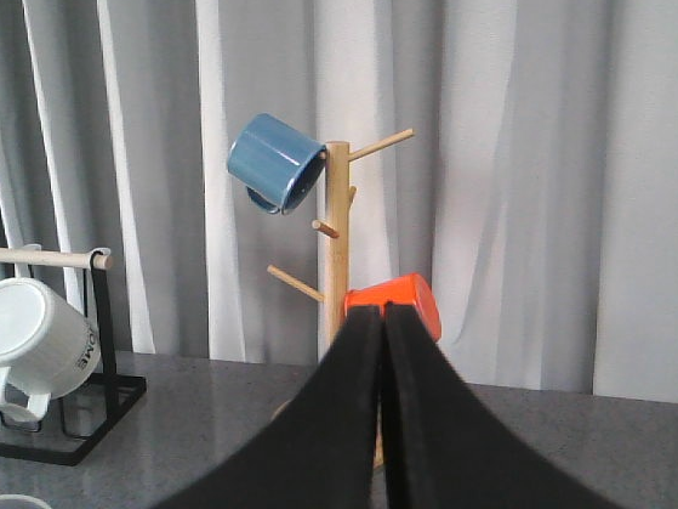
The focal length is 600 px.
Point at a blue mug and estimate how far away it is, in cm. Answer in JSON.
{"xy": [277, 162], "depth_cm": 53.7}
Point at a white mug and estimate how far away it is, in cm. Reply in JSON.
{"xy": [47, 345], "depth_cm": 51.9}
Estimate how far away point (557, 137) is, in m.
0.618
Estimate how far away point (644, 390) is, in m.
0.665
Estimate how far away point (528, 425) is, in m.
0.619
